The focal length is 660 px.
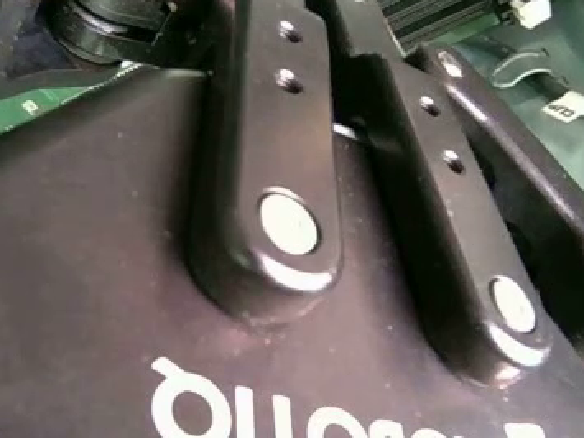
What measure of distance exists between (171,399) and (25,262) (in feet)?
0.07

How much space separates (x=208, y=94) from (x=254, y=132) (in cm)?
1.6

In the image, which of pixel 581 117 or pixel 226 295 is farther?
pixel 581 117

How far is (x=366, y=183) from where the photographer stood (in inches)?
3.94

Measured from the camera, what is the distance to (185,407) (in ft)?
0.21

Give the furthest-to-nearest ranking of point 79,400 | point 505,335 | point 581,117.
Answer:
1. point 581,117
2. point 505,335
3. point 79,400

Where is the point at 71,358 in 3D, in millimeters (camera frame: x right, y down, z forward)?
(-21, 13, 60)

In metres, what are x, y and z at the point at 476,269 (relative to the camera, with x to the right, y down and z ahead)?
(0.023, 0.006, 0.085)

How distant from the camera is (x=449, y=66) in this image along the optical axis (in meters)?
0.13

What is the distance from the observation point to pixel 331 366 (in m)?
0.07

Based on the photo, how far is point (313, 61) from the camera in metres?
0.10

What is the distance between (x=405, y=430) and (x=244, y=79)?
50 mm

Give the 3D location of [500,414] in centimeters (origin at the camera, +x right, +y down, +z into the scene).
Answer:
(2.6, 2.5, 8.4)

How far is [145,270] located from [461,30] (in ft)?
0.61

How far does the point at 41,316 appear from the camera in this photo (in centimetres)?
6.1

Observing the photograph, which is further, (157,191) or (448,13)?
(448,13)

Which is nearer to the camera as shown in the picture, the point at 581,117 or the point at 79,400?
the point at 79,400

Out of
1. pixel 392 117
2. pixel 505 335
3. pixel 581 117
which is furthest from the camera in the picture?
pixel 581 117

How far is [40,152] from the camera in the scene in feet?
0.24

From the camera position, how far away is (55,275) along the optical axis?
0.07 metres

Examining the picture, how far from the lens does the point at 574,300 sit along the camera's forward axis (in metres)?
0.10

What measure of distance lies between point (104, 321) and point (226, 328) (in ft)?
0.04
